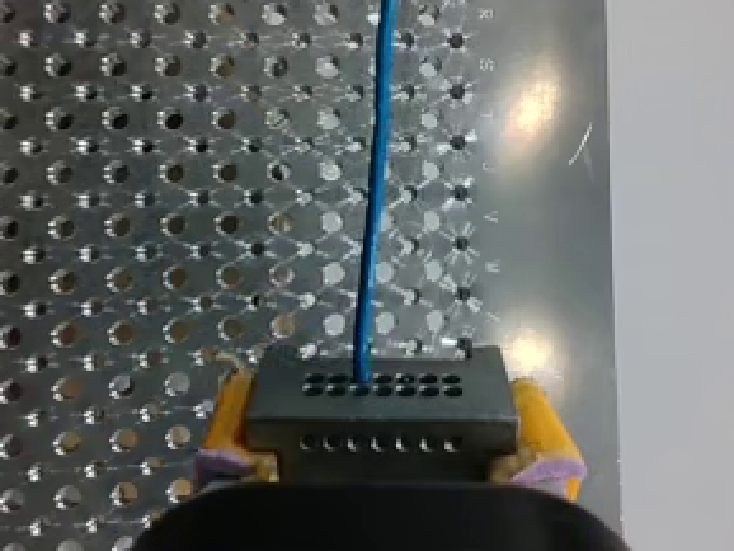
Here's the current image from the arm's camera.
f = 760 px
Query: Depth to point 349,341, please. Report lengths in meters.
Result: 0.295 meters
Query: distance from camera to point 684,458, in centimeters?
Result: 30.8 centimeters
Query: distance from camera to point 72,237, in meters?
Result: 0.288 meters
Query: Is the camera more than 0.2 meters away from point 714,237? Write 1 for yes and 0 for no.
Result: 1
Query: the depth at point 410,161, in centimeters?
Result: 30.0 centimeters
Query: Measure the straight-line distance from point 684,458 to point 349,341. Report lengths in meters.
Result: 0.144 meters
